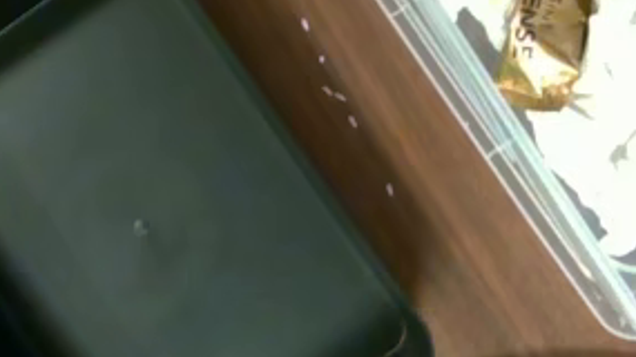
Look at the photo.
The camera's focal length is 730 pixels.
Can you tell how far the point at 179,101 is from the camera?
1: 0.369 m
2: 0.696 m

1

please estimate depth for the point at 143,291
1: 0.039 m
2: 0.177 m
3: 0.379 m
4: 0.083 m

3

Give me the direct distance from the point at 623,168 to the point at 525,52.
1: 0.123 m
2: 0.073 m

2

